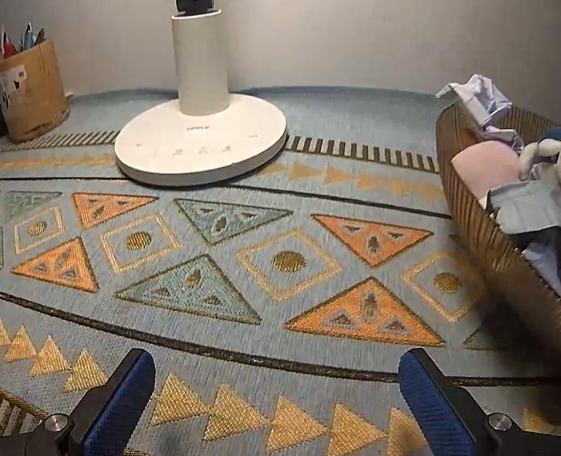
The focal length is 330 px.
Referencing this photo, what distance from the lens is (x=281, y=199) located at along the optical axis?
232 millimetres

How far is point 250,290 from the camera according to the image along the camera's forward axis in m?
0.177

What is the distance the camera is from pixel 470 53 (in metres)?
0.278

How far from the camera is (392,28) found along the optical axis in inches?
11.13

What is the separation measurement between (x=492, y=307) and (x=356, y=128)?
21.4 centimetres

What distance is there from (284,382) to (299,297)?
0.048 meters

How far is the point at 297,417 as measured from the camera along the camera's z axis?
127mm

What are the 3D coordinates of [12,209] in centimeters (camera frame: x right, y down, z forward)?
(-23.9, -2.3, 22.8)

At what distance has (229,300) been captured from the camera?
171 mm

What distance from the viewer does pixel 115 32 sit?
1.027 feet

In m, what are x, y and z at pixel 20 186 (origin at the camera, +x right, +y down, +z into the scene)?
(-0.253, -0.048, 0.253)

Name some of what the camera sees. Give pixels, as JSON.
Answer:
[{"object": "gold ribbed basket", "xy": [542, 300]}]

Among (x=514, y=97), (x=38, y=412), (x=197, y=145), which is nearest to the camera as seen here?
(x=38, y=412)

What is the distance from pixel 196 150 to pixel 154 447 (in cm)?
20.5

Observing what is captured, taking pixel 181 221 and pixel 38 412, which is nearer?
pixel 38 412

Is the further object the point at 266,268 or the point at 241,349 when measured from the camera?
the point at 266,268

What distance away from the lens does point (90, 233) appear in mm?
206

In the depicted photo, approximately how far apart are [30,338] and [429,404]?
0.653 ft
